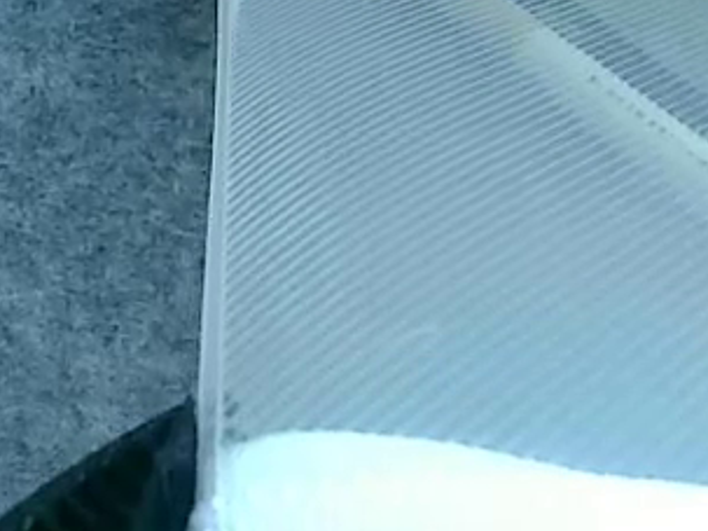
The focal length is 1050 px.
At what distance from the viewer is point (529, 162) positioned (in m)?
0.23

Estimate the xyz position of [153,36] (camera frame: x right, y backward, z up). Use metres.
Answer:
(-0.049, -0.257, 0.056)

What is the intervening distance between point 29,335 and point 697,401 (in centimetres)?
15.2

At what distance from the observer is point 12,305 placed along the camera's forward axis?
253 millimetres

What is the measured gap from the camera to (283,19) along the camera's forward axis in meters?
0.24

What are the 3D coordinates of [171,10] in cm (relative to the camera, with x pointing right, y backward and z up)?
(-4.5, -25.7, 6.3)

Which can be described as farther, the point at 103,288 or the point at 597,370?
the point at 103,288

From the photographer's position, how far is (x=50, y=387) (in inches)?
9.99

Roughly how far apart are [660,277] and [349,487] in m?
0.13

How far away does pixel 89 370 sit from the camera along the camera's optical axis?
10.03 inches

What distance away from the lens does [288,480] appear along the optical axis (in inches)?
4.40

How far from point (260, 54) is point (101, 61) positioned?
0.04 m

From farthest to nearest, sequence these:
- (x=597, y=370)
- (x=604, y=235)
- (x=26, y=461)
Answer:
(x=26, y=461) → (x=604, y=235) → (x=597, y=370)

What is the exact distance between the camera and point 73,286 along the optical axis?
0.26 m

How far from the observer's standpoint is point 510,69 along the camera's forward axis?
24.4 cm

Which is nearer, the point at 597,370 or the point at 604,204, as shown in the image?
the point at 597,370

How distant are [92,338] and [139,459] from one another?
0.13 metres

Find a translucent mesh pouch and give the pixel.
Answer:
[536,237]

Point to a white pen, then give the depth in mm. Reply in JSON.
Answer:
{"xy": [606, 76], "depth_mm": 247}
